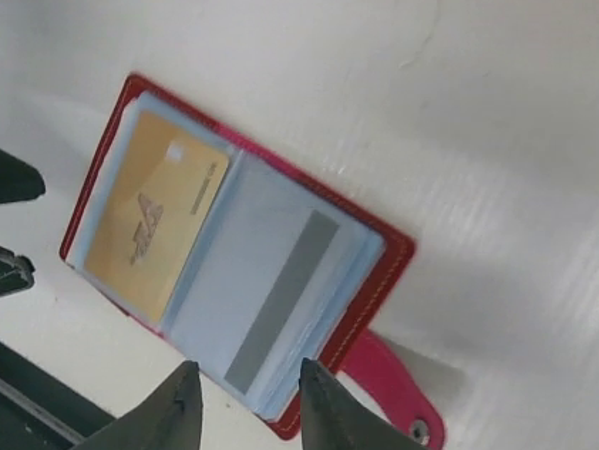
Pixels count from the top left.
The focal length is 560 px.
What's the card holder located at (259, 271)'s width?
[1] 0.047 m [2] 0.032 m [3] 0.099 m [4] 0.068 m

[3] 0.099 m

depth from camera for the gold card located at (171, 174)
[1] 0.430 m [2] 0.256 m

[2] 0.256 m

How long does the gold card located at (171, 174) measure from end to end?
[1] 0.085 m [2] 0.051 m [3] 0.142 m [4] 0.030 m

[1] 0.085 m

